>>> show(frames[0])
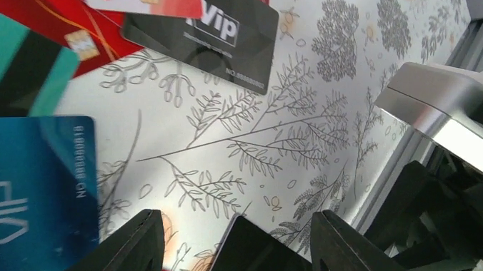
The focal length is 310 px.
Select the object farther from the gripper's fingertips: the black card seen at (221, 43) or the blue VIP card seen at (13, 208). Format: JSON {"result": "black card"}
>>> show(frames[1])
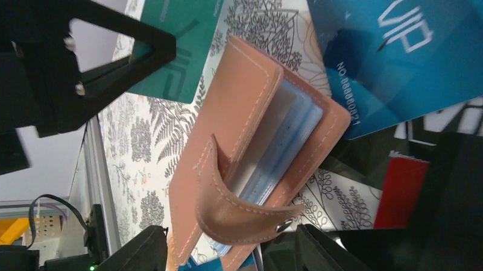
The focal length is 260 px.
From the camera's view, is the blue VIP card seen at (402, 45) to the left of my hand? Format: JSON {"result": false}
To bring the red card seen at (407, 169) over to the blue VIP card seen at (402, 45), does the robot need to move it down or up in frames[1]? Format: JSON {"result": "up"}
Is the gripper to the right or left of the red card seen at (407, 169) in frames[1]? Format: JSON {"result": "left"}
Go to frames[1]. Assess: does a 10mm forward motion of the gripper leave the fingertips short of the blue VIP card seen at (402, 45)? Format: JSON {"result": true}
